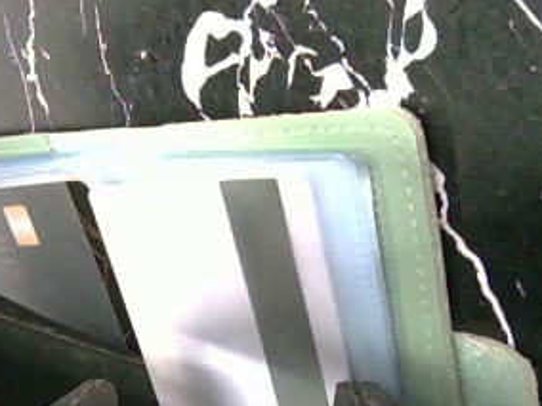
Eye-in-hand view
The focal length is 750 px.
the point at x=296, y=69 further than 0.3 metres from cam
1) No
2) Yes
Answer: 1
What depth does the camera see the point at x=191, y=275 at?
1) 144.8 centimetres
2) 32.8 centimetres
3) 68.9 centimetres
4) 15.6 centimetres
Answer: 4
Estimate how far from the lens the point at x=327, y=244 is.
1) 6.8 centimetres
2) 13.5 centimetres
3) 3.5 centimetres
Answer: 2
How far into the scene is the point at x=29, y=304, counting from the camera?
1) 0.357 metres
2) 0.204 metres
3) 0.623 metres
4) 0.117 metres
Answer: 2
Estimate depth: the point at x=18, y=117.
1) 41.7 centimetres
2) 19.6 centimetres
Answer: 2
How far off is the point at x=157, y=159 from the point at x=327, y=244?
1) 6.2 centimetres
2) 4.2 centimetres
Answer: 2
